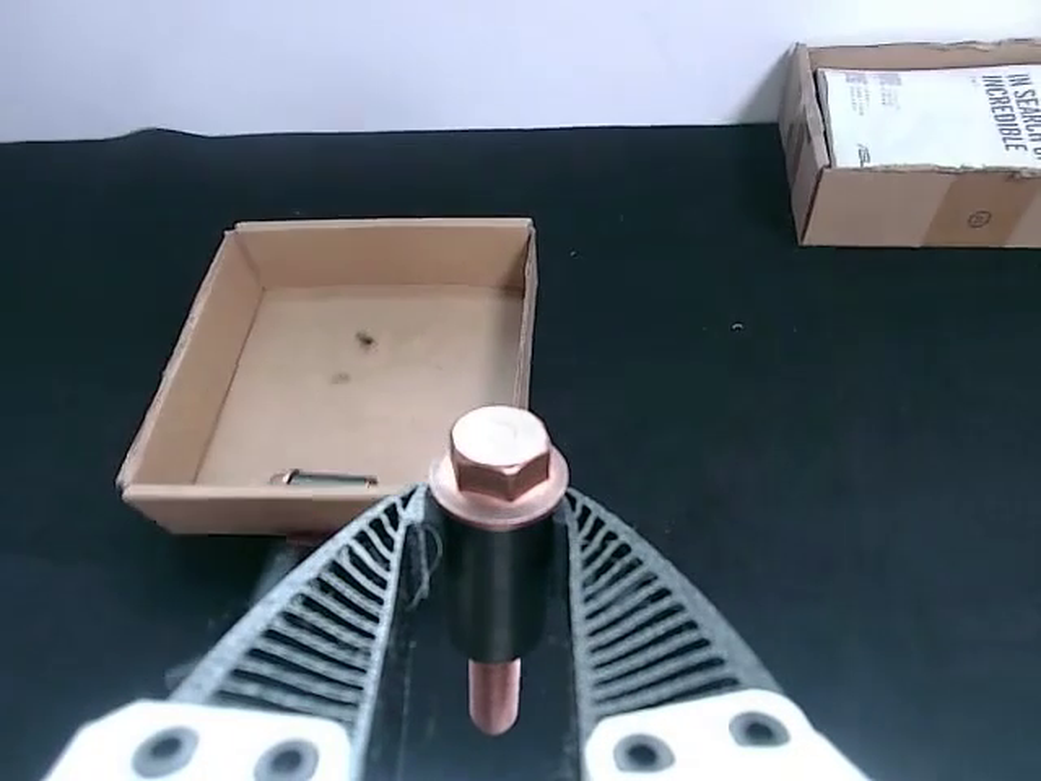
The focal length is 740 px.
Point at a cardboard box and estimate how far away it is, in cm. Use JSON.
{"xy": [389, 399], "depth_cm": 36.8}
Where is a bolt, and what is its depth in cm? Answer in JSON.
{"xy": [501, 459], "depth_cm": 11.3}
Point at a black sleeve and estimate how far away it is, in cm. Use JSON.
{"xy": [495, 596], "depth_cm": 12.4}
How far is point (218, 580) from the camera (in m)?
0.323
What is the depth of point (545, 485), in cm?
11.9
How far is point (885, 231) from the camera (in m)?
0.383
